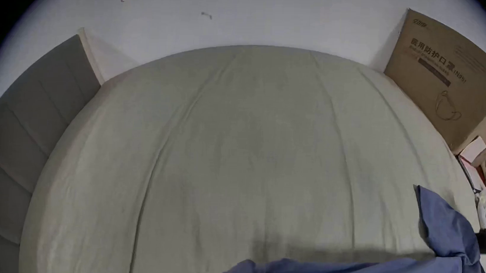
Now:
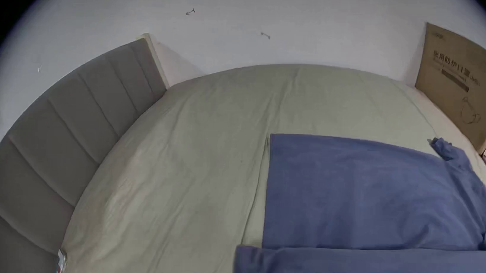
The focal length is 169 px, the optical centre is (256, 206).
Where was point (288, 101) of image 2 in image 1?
[203, 99]
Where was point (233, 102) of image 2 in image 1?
[142, 107]
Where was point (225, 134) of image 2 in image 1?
[117, 162]
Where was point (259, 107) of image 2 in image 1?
[164, 113]
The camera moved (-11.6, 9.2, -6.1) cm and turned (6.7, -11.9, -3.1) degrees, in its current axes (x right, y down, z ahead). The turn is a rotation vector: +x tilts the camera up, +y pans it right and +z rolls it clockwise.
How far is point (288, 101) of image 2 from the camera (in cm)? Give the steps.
Match in image 1: (203, 99)
Lens distortion: too large to triangulate
Depth by eye: about 38.1 cm
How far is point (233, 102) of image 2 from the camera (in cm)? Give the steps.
Match in image 1: (142, 107)
Lens distortion: too large to triangulate
Depth by eye: about 41.4 cm
